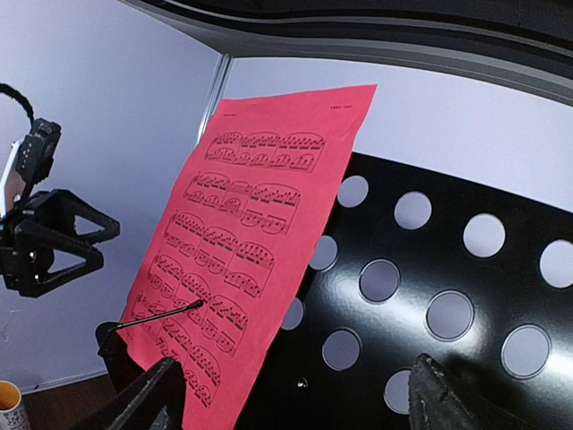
- distance the spot at (165,227) and the spot at (384,416)
Give it in cm.
- 25.9 cm
- Does the gap between the lens and the spot at (163,178) exceed 170 cm?
- no
- Determine the distance from the spot at (303,316) to the spot at (96,305). Give it in cm.
- 73.6 cm
- If you measured from the camera, how much farther would the spot at (517,20) be than the spot at (96,305), in cm?
- 70.5 cm
- Measure the spot at (517,20) to the spot at (351,167), straight line. Give it in cm.
- 228.7 cm
- How much distance separates the camera from the spot at (165,227), in cm?
- 29.3 cm
